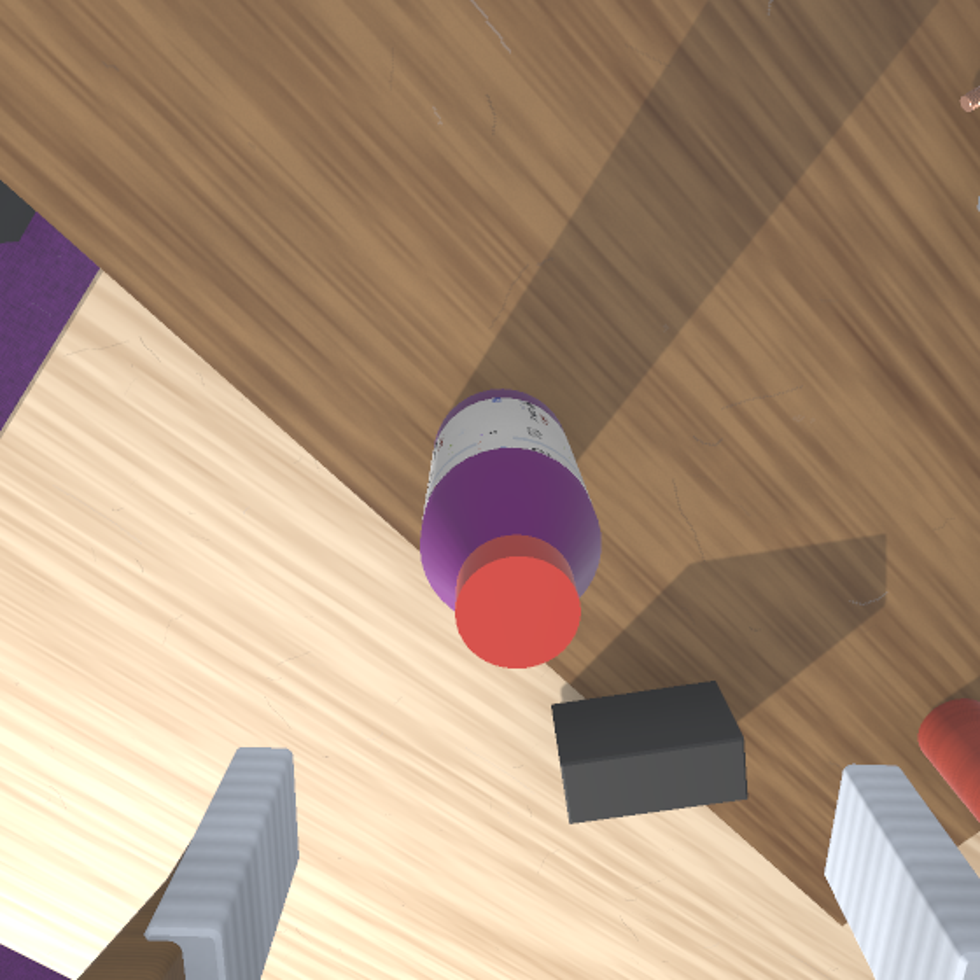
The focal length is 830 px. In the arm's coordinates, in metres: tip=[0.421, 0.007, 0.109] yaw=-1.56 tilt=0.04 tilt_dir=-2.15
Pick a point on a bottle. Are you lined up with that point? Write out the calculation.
Bottle: at (508, 529)
Where the gripper would land: (519, 513)
Gap right in the image ~ -0.003 m
Gap up in the image ~ -0.002 m
Image right, in the arm's axes = (cos(yaw), sin(yaw)) = (cos(-1.56), sin(-1.56)) = (0.011, -1.000)
Image up, in the arm's axes = (-sin(yaw), cos(yaw)) = (1.000, 0.011)
Move = gap right * image right + gap up * image up = -0.003 * (0.011, -1.000) + (-0.002) * (1.000, 0.011) = (-0.002, 0.003) m
Target = tip + move = (0.421, 0.007) + (-0.002, 0.003) = (0.419, 0.010) m
Distance to move = sqrt((-0.002)**2 + 0.003**2) = 0.004 m
Lined up (within 0.02 m)? 0.004 < 0.02, so yes
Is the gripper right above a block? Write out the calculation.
Block: at (650, 751)
Where the gripper would land: (519, 513)
Gap right in the image ~ 0.058 m
Gap up in the image ~ -0.122 m
Image right, in the arm's axes = (cos(yaw), sin(yaw)) = (cos(-1.56), sin(-1.56)) = (0.011, -1.000)
Image up, in the arm's axes = (-sin(yaw), cos(yaw)) = (1.000, 0.011)
Move = gap right * image right + gap up * image up = 0.058 * (0.011, -1.000) + (-0.122) * (1.000, 0.011) = (-0.121, -0.059) m
Target = tip + move = (0.421, 0.007) + (-0.121, -0.059) = (0.300, -0.052) m
Distance to move = sqrt((-0.121)**2 + (-0.059)**2) = 0.135 m
Lined up (within 0.02 m)? 0.135 >= 0.02, so no
